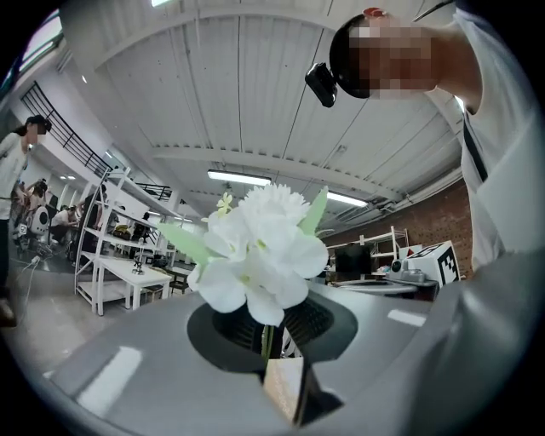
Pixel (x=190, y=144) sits 2.0 m from the camera.
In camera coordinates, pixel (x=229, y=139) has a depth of 1.9 m.
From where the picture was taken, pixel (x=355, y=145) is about 1.7 m away.
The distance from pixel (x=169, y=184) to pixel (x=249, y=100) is 3.0 m.
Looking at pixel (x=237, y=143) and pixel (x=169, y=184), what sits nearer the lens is pixel (x=237, y=143).
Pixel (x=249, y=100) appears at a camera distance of 1.3 m.
